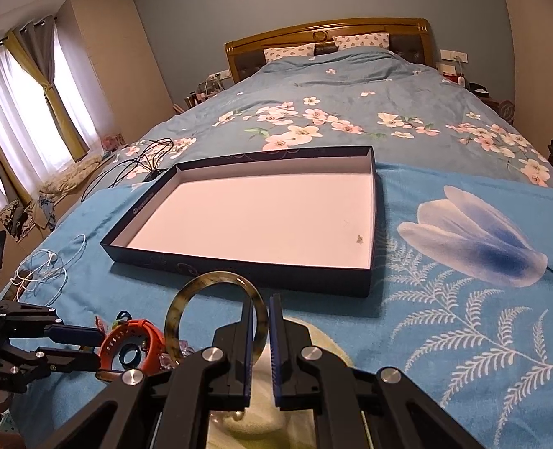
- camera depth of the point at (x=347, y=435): 4.4 centimetres
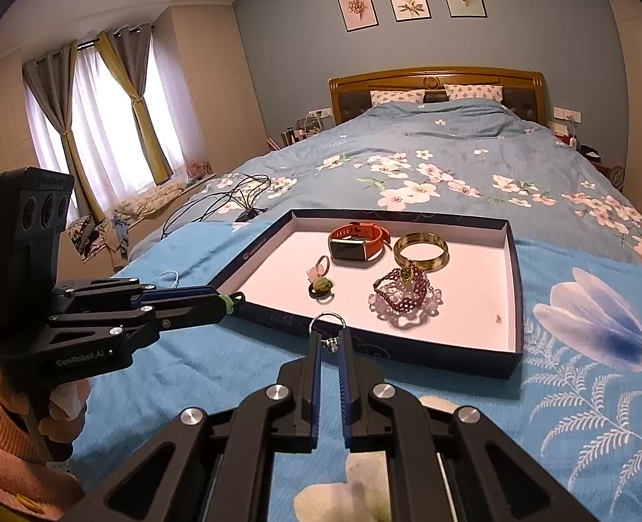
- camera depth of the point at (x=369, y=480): 12.4 centimetres
